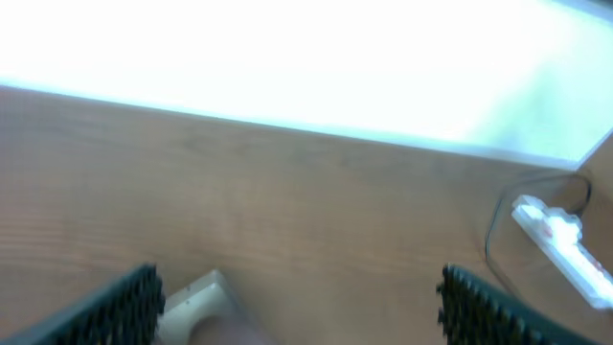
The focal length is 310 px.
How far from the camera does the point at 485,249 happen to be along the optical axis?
0.52 meters

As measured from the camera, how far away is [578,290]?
19.97 inches

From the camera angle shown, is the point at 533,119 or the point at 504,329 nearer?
the point at 504,329

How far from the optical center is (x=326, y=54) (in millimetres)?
575

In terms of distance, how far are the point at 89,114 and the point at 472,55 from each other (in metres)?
0.71

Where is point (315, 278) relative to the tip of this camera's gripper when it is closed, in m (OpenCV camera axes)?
(0.008, 0.097, 0.292)

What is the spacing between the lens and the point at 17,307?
0.28m

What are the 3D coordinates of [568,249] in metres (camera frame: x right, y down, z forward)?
(0.454, 0.134, 0.540)

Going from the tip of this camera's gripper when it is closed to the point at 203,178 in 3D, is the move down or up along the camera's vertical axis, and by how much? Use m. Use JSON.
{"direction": "up", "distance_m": 0.025}

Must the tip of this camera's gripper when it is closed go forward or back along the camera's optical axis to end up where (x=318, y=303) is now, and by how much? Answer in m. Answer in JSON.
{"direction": "forward", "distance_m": 0.268}

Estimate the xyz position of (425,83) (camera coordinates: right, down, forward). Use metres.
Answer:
(0.246, -0.189, 0.658)

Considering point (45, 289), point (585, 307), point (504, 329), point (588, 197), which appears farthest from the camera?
point (588, 197)

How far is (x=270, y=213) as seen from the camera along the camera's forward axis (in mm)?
445

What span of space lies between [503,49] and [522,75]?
0.329 feet

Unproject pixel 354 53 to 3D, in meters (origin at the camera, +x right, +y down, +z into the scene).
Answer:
(0.085, -0.225, 0.583)

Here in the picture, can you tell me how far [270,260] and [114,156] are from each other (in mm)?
269

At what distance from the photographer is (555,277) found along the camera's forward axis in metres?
0.52

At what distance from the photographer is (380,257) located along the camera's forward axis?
442 millimetres

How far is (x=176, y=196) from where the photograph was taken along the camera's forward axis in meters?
0.42

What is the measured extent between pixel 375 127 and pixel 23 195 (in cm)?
61.4

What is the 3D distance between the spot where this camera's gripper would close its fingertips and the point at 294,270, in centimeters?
30.6

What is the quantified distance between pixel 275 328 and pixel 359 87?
1.566ft

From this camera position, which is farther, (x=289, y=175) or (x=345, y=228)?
(x=289, y=175)

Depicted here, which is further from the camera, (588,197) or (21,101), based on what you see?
(588,197)

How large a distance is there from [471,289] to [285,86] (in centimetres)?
56.8

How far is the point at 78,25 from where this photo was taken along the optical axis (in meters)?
0.48

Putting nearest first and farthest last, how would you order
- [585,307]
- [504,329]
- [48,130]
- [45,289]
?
[504,329]
[45,289]
[48,130]
[585,307]
